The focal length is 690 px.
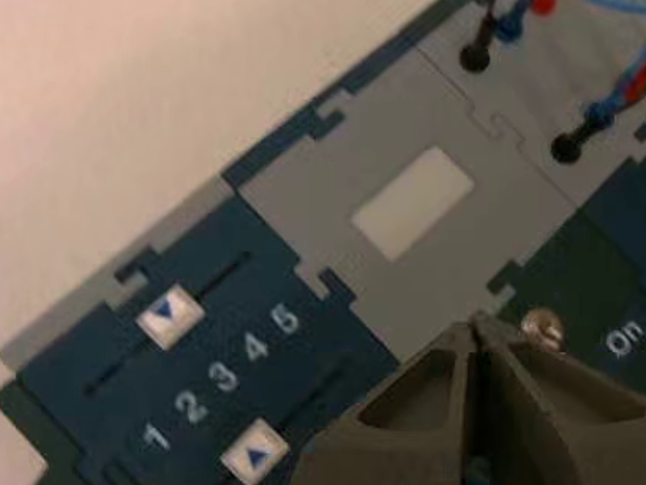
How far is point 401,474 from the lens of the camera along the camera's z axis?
77 mm

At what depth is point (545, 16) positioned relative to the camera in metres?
0.299

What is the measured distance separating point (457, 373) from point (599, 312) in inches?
7.40

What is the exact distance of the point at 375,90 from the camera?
28.7 cm

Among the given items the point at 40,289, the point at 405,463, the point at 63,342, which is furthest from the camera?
the point at 40,289

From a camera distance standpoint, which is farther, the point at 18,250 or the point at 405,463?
the point at 18,250

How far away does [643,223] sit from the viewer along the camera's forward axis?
27.8 cm

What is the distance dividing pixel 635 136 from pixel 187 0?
25.0 centimetres

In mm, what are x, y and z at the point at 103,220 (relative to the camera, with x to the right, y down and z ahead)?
(-106, -11, 357)

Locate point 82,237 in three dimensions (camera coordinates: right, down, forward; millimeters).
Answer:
(-114, -3, 354)

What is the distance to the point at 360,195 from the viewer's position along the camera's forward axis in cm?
27.6

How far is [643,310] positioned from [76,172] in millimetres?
277

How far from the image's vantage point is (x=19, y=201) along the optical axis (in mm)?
357

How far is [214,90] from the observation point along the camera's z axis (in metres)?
0.376

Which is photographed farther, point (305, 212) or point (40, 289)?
point (40, 289)

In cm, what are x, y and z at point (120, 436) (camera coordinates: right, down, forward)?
(-6.9, 6.7, 25.2)

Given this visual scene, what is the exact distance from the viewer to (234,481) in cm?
24.9

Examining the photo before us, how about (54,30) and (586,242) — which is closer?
(586,242)

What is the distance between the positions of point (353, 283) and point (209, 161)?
0.134 meters

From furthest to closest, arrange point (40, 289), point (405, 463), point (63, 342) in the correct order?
point (40, 289) > point (63, 342) > point (405, 463)

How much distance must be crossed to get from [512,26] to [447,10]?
0.098 feet

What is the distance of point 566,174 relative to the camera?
0.282 meters

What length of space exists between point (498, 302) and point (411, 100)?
0.093 meters
